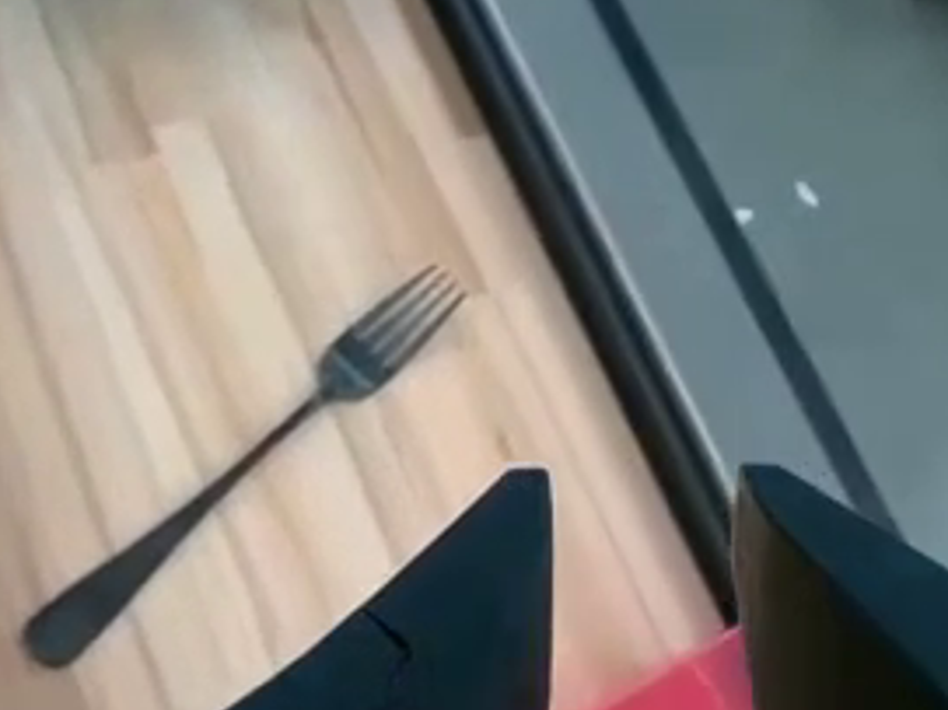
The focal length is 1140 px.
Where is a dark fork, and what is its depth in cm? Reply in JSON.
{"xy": [236, 477], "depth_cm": 40.6}
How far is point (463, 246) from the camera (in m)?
0.50
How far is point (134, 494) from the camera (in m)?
0.39
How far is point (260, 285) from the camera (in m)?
0.45
